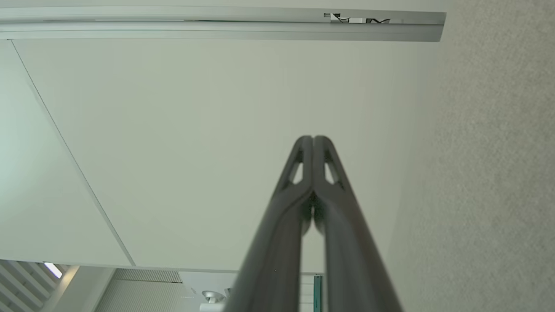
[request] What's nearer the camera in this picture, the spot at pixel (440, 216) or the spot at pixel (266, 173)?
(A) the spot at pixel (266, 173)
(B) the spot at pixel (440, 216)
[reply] B
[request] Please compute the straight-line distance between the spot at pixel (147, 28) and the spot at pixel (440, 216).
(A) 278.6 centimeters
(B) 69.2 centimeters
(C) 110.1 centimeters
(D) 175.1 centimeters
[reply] B
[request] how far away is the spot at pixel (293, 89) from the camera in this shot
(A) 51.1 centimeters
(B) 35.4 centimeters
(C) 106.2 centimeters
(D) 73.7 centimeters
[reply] D
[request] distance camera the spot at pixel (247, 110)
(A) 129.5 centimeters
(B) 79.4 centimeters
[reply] B
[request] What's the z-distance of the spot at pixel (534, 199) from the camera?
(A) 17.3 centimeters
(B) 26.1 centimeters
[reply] A
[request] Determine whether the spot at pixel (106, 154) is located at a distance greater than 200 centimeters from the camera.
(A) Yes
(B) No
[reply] B
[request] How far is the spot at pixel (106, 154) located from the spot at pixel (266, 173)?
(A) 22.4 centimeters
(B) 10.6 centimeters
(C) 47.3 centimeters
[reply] C
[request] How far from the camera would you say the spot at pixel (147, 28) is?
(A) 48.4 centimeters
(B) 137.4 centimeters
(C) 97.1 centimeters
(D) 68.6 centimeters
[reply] D
